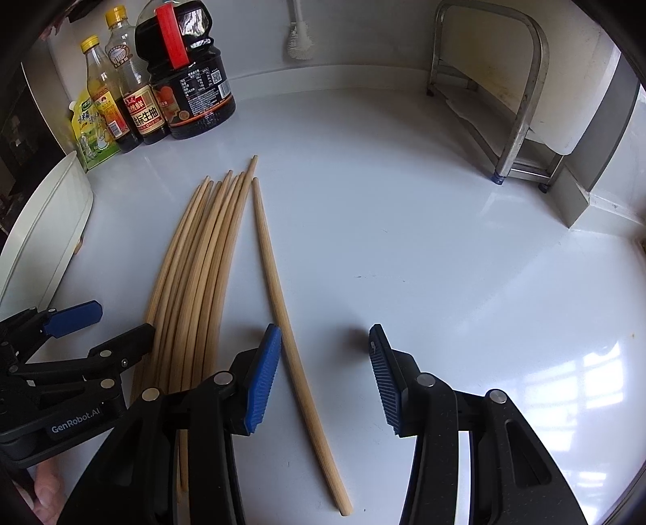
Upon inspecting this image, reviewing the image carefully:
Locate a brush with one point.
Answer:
(300, 40)

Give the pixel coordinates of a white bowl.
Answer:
[44, 226]

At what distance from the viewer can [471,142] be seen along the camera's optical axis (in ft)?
0.693

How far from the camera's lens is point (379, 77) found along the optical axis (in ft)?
0.884

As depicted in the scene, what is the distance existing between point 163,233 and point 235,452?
17.5 cm

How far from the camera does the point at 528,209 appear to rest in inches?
6.43

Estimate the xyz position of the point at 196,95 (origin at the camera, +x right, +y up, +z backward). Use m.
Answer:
(-0.155, 0.217, -0.211)

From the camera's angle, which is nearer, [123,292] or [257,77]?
[123,292]

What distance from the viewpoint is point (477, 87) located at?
244 mm

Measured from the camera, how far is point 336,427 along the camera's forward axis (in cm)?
10.6

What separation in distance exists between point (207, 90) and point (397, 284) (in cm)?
30.6

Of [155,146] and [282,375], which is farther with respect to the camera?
[155,146]

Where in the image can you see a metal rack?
(517, 121)

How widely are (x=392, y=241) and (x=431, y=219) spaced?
3.8 cm

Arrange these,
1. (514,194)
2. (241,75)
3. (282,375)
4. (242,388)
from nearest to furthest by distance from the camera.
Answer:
(242,388) < (282,375) < (514,194) < (241,75)

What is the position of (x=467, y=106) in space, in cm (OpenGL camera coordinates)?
(17.5, 20.7, -21.4)

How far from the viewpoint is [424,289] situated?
0.452 feet

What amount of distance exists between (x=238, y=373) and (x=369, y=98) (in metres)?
0.341

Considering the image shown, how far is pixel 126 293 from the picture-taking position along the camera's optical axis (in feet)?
0.498

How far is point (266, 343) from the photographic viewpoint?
0.102 m
